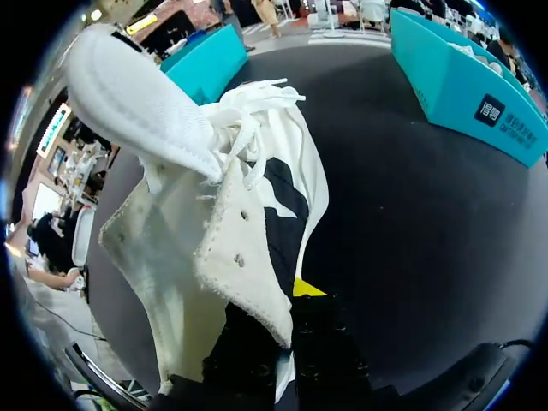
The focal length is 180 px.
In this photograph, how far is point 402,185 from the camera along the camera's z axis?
6.85 inches

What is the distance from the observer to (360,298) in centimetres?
15.1

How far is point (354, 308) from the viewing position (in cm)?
14.9

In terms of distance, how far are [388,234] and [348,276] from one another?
2.35 inches

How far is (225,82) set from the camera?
0.338 metres

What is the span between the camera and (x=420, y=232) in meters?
0.152

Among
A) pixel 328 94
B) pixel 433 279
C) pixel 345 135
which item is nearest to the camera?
pixel 433 279

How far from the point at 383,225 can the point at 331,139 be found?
4.97 inches

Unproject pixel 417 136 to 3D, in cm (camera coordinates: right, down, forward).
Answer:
(18.2, -10.3, 18.6)

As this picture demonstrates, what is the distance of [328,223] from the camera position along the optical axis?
0.605ft

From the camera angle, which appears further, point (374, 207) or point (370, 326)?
point (374, 207)

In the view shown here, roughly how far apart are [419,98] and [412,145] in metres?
0.117

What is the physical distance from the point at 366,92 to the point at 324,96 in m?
0.072

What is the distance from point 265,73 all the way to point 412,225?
16.33 inches

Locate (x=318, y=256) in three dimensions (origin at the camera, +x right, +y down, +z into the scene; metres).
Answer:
(0.032, 0.046, 0.176)

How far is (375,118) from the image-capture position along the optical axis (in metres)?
0.211

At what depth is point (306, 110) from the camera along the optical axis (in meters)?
0.246

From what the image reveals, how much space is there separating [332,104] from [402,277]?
0.254m

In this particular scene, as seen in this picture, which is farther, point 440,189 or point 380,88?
point 380,88

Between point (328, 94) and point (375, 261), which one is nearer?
point (375, 261)

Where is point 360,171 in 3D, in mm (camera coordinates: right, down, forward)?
(86, -45, 193)

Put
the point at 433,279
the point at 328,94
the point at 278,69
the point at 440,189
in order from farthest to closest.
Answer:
the point at 278,69
the point at 328,94
the point at 440,189
the point at 433,279

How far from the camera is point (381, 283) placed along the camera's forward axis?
0.150 meters
